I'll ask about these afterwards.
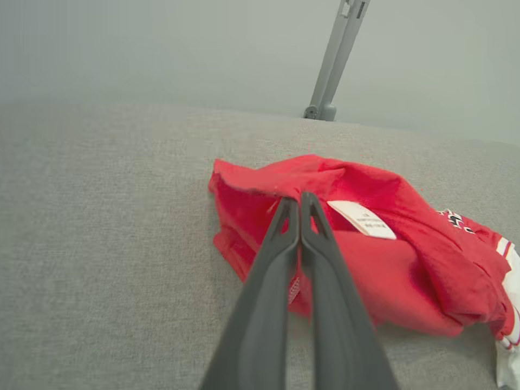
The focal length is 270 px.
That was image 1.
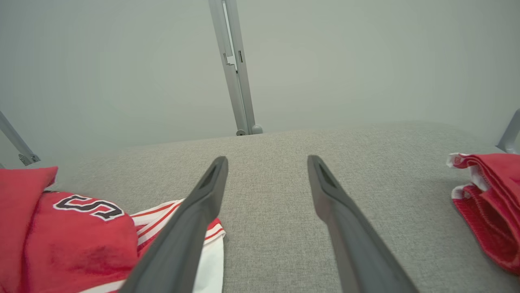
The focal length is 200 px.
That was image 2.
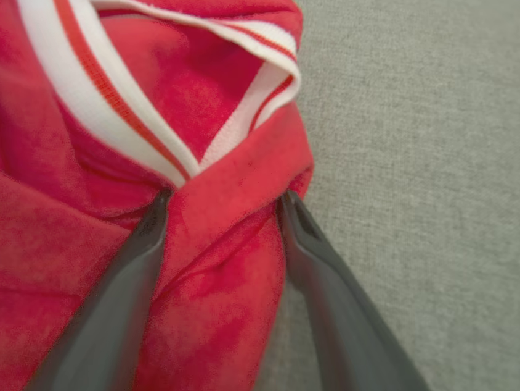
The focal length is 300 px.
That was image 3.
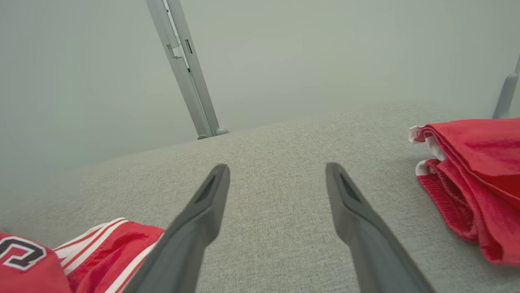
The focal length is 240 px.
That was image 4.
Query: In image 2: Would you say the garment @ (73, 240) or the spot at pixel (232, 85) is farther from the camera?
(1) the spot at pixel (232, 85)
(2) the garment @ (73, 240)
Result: 1
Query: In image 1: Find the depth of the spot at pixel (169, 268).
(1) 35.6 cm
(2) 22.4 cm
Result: 2
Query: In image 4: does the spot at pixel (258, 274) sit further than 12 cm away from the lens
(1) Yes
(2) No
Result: 1
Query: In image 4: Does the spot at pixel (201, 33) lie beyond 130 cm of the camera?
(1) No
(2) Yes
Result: 1
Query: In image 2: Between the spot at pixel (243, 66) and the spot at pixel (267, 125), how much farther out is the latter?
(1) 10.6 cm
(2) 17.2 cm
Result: 1
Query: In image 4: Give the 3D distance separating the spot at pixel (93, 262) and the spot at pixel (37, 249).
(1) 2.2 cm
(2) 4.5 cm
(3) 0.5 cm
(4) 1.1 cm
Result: 2
